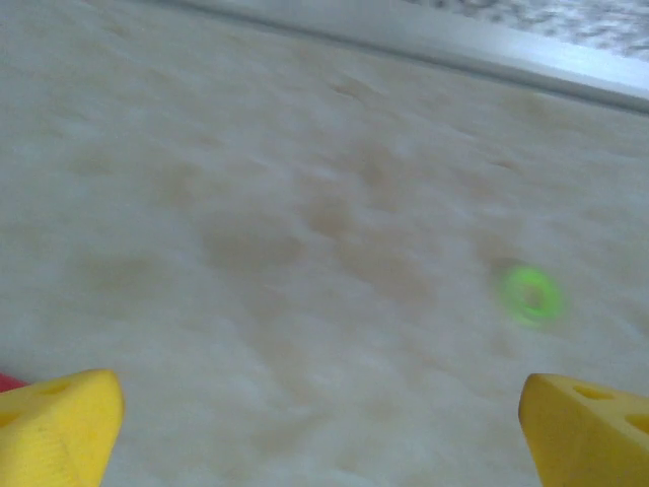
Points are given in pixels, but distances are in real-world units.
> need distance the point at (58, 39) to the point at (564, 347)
Estimated: 47.0cm.
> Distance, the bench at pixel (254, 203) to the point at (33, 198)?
It's about 14.5cm.
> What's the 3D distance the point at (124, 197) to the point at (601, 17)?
46.5cm
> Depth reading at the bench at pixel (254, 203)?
29.1cm from the camera.
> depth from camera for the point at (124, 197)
27.5cm, roughly.
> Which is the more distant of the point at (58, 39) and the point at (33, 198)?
The farther one is the point at (58, 39).
